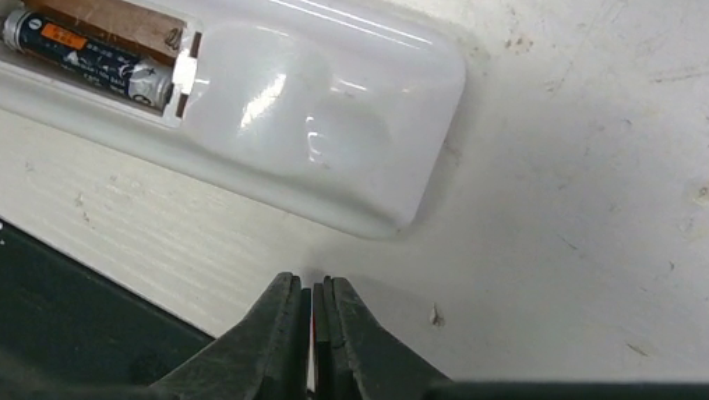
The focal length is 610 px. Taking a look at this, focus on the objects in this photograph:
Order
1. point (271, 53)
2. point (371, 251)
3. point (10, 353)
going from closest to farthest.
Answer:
1. point (271, 53)
2. point (371, 251)
3. point (10, 353)

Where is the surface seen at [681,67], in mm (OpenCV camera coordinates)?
(72, -29, 136)

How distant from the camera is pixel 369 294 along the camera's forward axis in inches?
6.29

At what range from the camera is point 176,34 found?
128mm

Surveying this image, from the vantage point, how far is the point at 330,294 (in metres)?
0.128

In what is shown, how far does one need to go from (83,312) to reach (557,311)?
0.132 meters

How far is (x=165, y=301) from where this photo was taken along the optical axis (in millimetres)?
168

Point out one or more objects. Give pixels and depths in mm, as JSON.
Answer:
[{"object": "tabletop", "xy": [642, 226], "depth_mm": 146}, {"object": "remote control", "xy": [180, 73], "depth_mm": 128}]

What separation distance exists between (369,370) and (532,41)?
0.088 metres

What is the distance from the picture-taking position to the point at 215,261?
6.42 inches

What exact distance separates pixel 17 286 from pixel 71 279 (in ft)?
0.061

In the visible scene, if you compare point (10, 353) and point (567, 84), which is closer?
point (567, 84)

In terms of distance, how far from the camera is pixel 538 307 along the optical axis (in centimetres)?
15.5

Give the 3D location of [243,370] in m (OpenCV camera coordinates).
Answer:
(-0.016, 0.024, 0.084)

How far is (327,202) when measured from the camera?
0.143m

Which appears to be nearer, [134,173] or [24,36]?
[24,36]

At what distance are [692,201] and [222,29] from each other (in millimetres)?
113

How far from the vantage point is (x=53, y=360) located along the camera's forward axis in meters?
0.179
